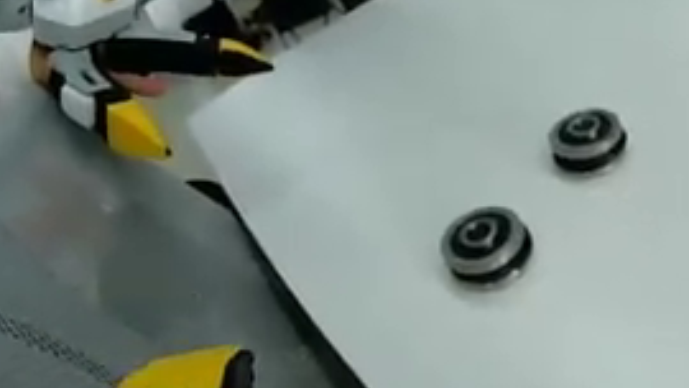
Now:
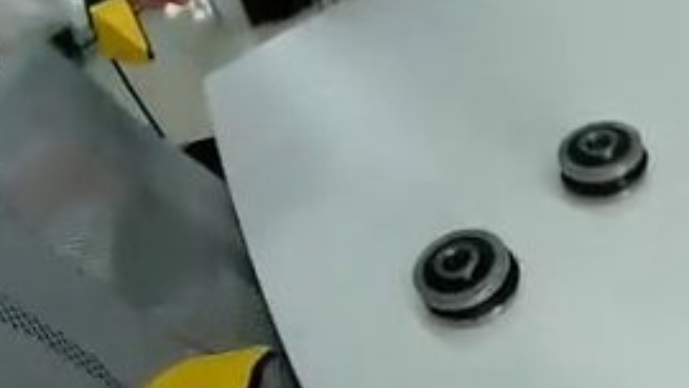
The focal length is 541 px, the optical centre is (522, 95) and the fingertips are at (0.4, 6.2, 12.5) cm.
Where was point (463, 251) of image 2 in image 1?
[483, 224]
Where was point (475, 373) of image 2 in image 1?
[506, 327]
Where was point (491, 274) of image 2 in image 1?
[508, 242]
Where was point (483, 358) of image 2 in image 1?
[511, 319]
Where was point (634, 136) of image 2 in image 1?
[613, 119]
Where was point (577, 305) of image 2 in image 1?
[585, 270]
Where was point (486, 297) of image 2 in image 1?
[505, 261]
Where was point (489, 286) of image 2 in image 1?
[507, 252]
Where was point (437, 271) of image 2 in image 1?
[462, 242]
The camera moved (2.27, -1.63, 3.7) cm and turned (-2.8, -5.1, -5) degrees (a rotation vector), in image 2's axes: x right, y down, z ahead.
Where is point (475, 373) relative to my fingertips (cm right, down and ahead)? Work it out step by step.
Match in image 1: (506, 327)
Lens distortion: too large to triangulate
Depth: about 18.7 cm
Right of the camera: about -1.8 cm
Down from the camera: about 10.7 cm
From the fingertips = (right, down, depth) - fingertips = (-1.8, 10.7, 18.7) - (0.4, 6.2, 12.5) = (-2.2, 4.5, 6.2) cm
Is that point where the fingertips would close? no
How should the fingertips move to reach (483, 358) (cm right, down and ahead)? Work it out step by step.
Match in image 1: (511, 319)
Lens distortion: too large to triangulate
Depth: about 19.2 cm
Right of the camera: about -1.5 cm
Down from the camera: about 10.2 cm
From the fingertips = (right, down, depth) - fingertips = (-1.5, 10.2, 19.2) - (0.4, 6.2, 12.5) = (-1.9, 4.0, 6.7) cm
Is that point where the fingertips would close? no
